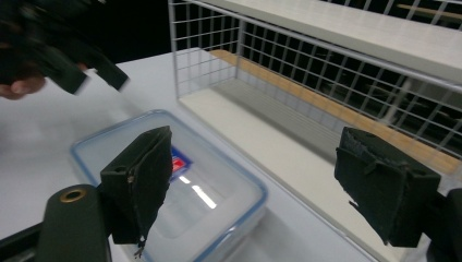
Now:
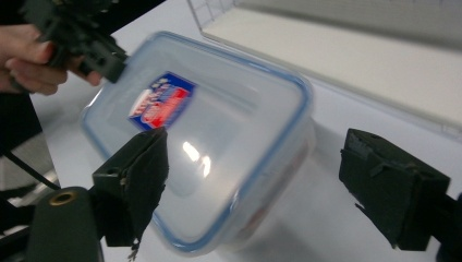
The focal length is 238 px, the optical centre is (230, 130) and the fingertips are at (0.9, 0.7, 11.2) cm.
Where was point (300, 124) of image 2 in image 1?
[259, 209]
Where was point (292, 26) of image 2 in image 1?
[252, 121]
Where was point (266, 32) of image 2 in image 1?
[231, 119]
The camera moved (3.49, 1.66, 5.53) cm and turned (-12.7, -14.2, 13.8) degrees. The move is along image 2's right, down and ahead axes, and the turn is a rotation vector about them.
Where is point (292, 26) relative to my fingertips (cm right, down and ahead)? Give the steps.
Same point in image 1: (252, 121)
Lens distortion: small
Corrected for the turn = (252, 121) rotated by (12.7, 14.2, -13.8) degrees = (306, 52)
Parallax in y = 52 − 26 = 26 px
Pixels from centre = 52 − 130 = -78 px
Depth = (focal length × move down − pixels from centre × move ahead) ÷ parallax = (238 × 1.66 − (-78) × 5.53) ÷ 26 = (395.08 − (-431.34)) ÷ 26 = 826.42 ÷ 26 = 31.8 cm
Right of the camera = (x − centre x) × depth ÷ focal length = (292 − 230) × 31.8 ÷ 238 = 8.3 cm
Down from the camera = (y − centre y) × depth ÷ focal length = (26 − 130) × 31.8 ÷ 238 = -13.9 cm
Offset = (right, down, depth) − fingertips = (8.3, -13.9, 31.8) − (0.9, 0.7, 11.2) = (7.4, -14.6, 20.6) cm
Between the fingers? no
